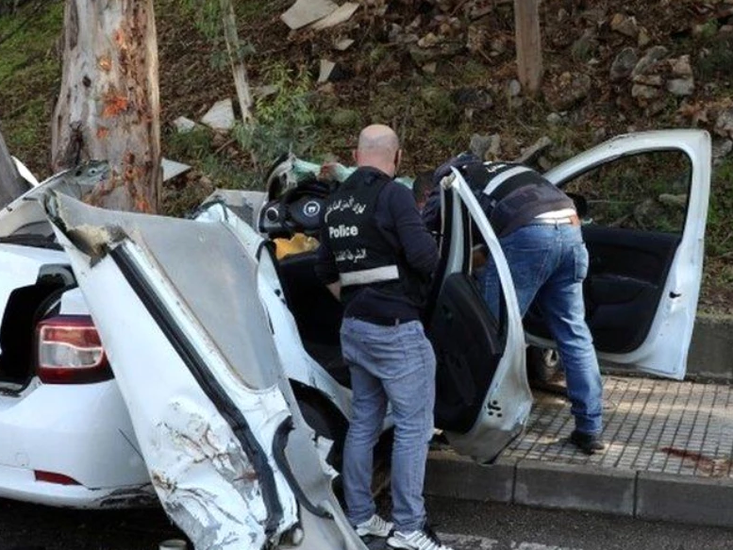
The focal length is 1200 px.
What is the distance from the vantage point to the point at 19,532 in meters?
5.12

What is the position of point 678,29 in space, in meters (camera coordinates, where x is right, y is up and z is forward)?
(2.72, 2.14, 10.45)

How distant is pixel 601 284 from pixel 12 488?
3.53 m

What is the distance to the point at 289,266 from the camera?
5655mm

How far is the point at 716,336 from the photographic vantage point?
752 cm

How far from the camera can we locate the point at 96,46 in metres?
6.55

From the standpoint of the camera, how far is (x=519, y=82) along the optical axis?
406 inches

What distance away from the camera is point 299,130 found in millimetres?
9926

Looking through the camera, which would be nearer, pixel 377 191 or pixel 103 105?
pixel 377 191

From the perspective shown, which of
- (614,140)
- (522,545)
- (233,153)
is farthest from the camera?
(233,153)

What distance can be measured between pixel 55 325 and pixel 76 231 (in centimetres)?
51

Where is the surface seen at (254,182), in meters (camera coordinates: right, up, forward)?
(-0.92, 0.75, 9.79)

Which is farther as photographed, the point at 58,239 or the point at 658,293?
the point at 658,293

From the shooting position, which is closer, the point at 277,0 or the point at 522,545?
the point at 522,545

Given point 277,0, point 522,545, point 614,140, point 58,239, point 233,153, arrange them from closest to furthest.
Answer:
point 58,239, point 522,545, point 614,140, point 233,153, point 277,0

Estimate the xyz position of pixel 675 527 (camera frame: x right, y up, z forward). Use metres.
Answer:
(1.34, -1.10, 5.21)

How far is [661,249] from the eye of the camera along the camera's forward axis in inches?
254

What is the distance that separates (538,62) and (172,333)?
22.3 feet

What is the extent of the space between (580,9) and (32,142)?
17.9 ft

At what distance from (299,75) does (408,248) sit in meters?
7.05

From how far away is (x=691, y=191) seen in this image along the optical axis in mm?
6006

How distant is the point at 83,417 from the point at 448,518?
1852 millimetres

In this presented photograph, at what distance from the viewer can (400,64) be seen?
11.2 metres
